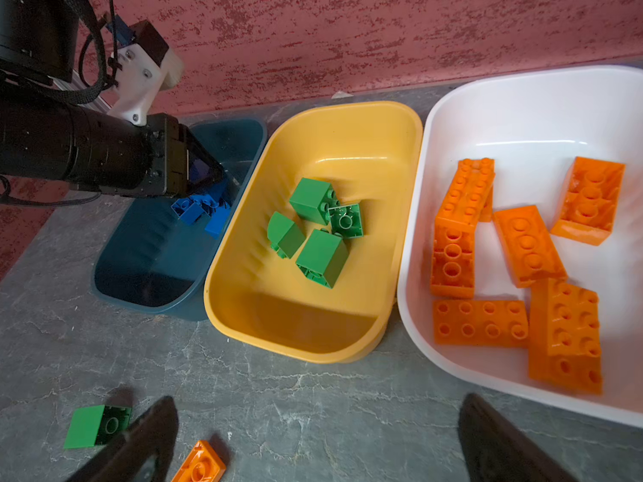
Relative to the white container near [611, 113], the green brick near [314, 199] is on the left in the image.
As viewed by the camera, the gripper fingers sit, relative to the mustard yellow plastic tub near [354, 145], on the left.
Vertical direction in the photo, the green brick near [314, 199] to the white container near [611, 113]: up.
